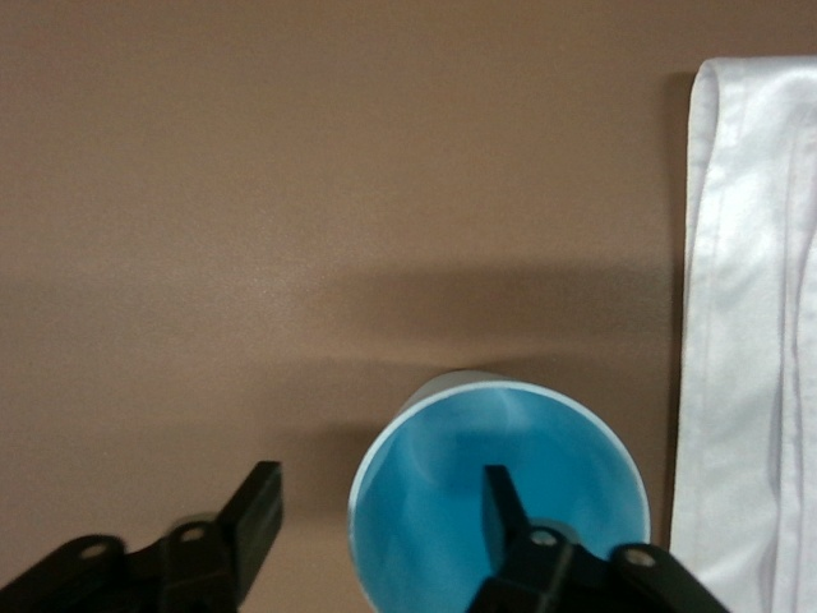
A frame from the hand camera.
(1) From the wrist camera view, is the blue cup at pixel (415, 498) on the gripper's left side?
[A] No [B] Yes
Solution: A
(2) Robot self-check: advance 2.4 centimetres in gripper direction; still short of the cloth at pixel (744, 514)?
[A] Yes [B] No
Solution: A
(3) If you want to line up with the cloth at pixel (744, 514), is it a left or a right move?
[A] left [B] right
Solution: B
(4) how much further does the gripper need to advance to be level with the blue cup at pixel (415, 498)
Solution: 28 millimetres
